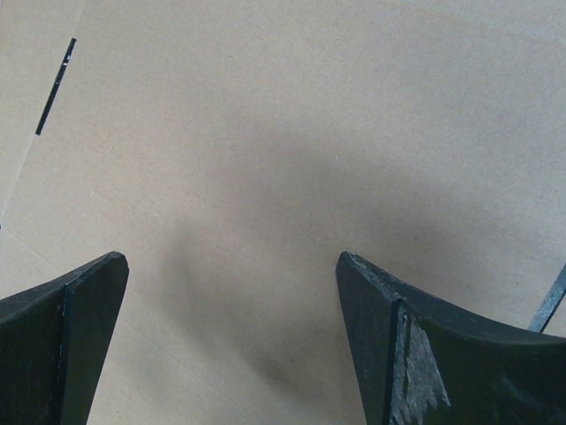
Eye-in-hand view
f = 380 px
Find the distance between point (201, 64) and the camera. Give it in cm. approx. 18.2 cm
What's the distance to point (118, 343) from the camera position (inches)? approx. 7.3 in
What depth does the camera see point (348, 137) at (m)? approx. 0.159 m
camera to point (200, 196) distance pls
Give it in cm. approx. 17.7 cm
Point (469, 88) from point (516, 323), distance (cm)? approx. 8.5 cm
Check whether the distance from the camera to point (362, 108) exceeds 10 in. no
